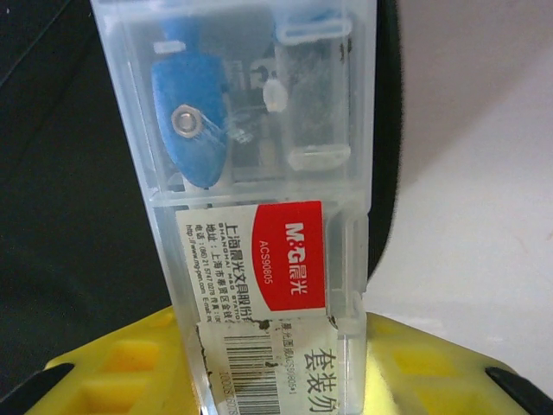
In the real scene, the surface at (111, 188) and the surface at (227, 215) are separated by 4.5 inches, point to point.
Looking through the camera, the surface at (340, 388) is about 3.0 inches away.
A string stretched from the surface at (446, 214) to the surface at (340, 388) would measure 4.2 inches.
The actual distance between the surface at (296, 317) and the surface at (466, 79) is close to 4.9 inches.
Along the camera's viewing axis, the surface at (447, 142) is 5.7 inches out.
Along the camera's viewing axis, the surface at (446, 214) is 6.1 inches out.
The z-distance from the camera to the surface at (296, 317) is 2.7 inches.
